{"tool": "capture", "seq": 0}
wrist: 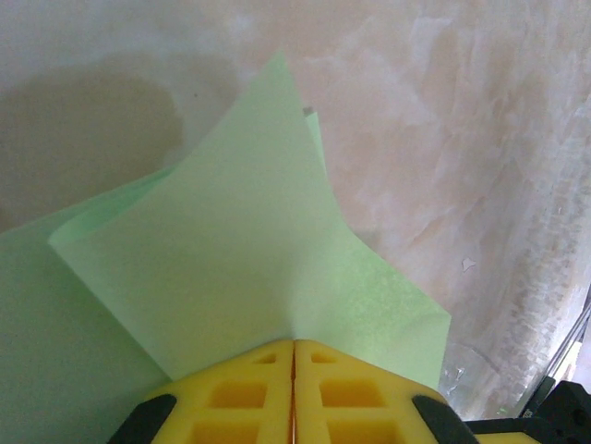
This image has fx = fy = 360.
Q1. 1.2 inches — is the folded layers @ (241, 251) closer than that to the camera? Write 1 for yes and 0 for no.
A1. 0

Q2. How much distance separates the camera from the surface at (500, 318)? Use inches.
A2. 8.9 inches

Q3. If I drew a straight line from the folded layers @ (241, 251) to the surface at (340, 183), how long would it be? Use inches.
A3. 1.3 inches

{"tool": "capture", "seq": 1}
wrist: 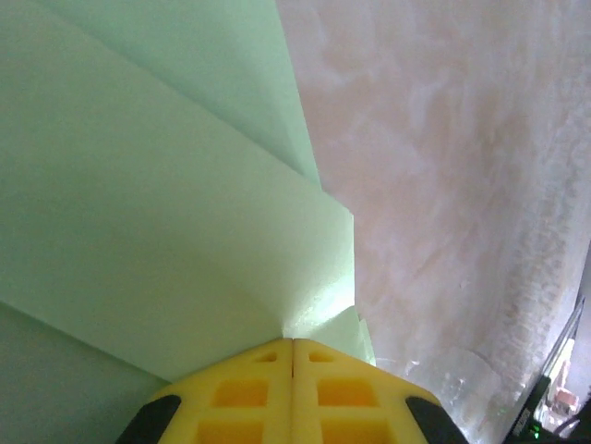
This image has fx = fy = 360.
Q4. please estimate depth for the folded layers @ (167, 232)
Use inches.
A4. 2.5 inches

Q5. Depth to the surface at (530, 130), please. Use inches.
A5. 8.0 inches

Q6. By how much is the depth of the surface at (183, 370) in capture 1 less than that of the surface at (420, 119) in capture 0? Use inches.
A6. 1.5 inches

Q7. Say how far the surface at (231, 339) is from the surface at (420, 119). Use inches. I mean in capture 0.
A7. 3.2 inches

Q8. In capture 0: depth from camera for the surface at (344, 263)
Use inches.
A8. 3.8 inches

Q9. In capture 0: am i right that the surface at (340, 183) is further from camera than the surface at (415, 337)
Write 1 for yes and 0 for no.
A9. 0

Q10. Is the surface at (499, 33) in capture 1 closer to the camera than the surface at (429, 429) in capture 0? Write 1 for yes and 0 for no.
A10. 0

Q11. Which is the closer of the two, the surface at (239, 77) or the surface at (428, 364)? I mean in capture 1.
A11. the surface at (239, 77)

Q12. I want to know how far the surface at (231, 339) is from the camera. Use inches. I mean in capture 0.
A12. 3.0 inches

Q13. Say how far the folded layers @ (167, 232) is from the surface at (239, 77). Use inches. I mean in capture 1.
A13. 1.2 inches

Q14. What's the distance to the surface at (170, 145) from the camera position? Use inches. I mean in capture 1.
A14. 2.4 inches

